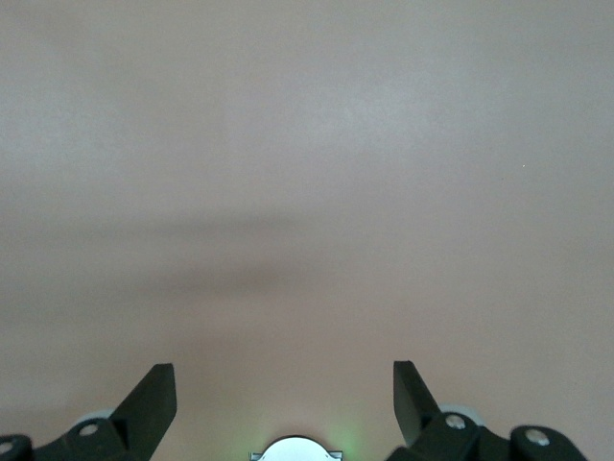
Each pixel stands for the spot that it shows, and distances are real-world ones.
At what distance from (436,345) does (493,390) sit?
0.502ft

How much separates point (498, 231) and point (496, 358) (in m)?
0.249

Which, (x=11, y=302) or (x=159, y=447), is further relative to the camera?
(x=159, y=447)

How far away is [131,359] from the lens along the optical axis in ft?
2.348

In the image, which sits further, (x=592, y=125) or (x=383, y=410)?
(x=383, y=410)

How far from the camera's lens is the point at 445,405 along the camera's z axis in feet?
2.379

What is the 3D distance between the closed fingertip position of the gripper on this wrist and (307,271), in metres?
0.510

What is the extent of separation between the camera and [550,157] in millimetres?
625

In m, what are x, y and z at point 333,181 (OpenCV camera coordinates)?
(0.041, -0.086, 0.639)

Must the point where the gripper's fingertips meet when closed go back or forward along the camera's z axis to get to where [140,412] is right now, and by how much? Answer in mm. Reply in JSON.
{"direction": "back", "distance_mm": 45}

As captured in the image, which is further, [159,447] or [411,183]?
[159,447]

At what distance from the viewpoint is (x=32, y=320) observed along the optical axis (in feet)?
2.298

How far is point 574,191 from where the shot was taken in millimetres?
636

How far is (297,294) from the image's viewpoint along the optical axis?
2.240 feet

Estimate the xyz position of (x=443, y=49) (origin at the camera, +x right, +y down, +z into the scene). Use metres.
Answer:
(0.215, -0.293, 0.591)

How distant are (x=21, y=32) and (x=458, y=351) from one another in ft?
3.061

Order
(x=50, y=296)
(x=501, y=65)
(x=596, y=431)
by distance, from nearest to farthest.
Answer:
(x=501, y=65), (x=50, y=296), (x=596, y=431)

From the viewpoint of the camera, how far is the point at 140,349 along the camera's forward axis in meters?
0.710

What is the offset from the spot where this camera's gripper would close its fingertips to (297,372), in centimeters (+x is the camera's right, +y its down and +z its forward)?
(-1.2, 21.1, 55.2)

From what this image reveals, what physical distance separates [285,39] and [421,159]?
29.7 cm

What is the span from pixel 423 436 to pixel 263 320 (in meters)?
0.613

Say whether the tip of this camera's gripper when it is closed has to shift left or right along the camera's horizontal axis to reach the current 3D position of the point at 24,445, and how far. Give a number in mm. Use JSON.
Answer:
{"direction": "left", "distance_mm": 64}

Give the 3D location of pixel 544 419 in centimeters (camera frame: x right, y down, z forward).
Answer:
(46.7, 37.2, 73.1)

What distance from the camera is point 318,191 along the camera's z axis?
2.108ft

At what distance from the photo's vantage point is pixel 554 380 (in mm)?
713

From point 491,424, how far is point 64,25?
105.1cm

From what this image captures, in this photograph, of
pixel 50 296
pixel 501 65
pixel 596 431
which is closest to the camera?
pixel 501 65
